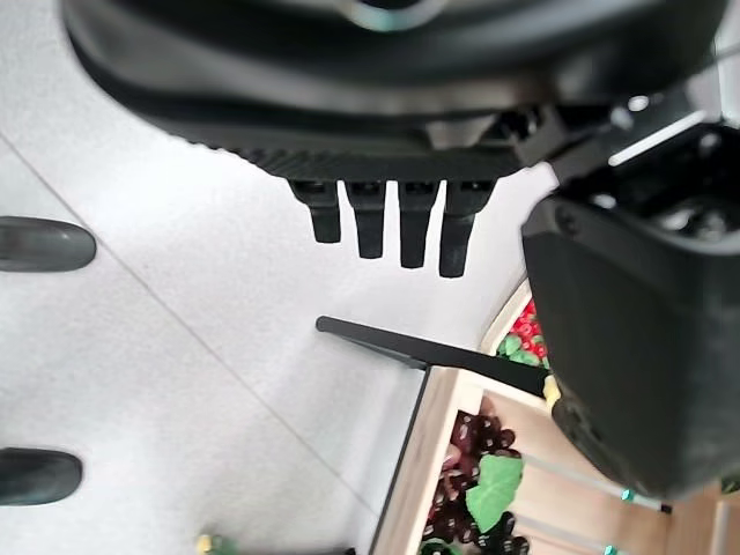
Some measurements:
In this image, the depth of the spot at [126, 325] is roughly 50 centimeters.
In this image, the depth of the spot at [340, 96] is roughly 5 centimeters.
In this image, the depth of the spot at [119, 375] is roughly 50 centimeters.
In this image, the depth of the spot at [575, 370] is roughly 8 centimeters.
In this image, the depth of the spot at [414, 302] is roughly 86 centimeters.
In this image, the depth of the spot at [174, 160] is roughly 53 centimeters.
